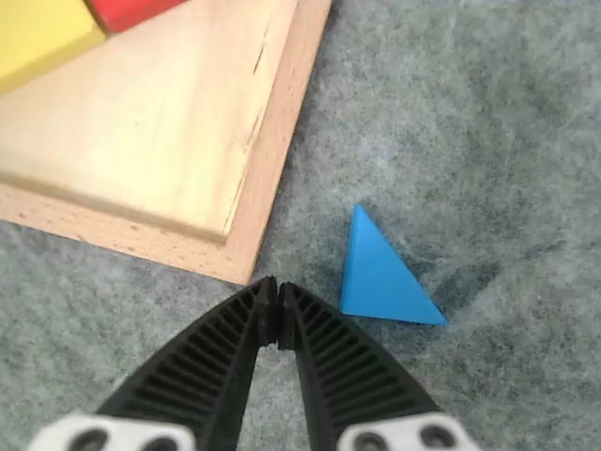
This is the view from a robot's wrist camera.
Between point (588,122) and point (146,391), the lens is nearest to point (146,391).
From the camera's viewpoint, the closer of point (152,209) and point (161,408) is point (161,408).
As far as I can tell, the small light-blue triangle at (381,272) is 13 cm from the camera.
